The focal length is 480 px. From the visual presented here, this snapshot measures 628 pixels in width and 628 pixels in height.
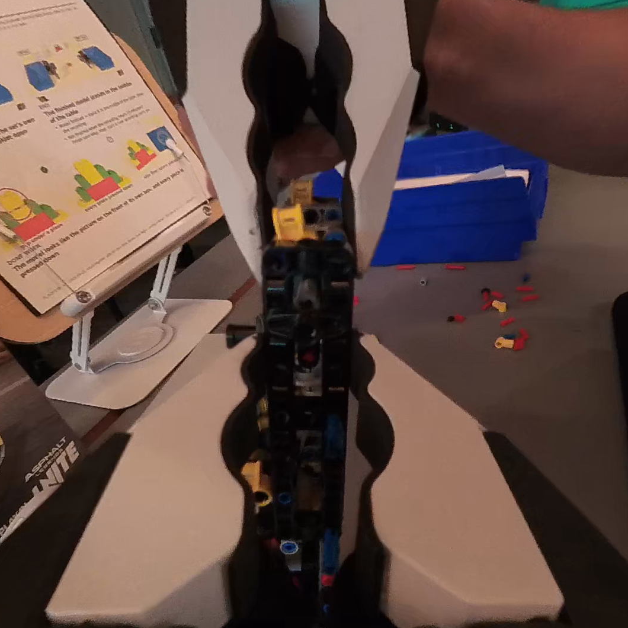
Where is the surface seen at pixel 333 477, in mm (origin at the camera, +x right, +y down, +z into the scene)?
(7, 53, 144)

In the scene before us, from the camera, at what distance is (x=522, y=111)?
0.324m

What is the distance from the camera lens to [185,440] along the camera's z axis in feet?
0.291

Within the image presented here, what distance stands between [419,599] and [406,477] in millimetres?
21

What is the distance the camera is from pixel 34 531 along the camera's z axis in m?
0.069

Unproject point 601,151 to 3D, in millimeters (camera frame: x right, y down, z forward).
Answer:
(195, -103, 341)

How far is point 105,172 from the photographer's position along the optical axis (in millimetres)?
520

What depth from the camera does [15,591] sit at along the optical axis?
6.0cm

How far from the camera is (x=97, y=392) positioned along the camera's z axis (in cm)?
55.1

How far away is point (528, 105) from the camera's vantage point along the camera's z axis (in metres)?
0.321

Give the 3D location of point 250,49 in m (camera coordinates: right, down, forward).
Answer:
(-0.020, -0.079, 0.163)

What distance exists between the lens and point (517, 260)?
57.8cm

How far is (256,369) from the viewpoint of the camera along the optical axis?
11.9 centimetres
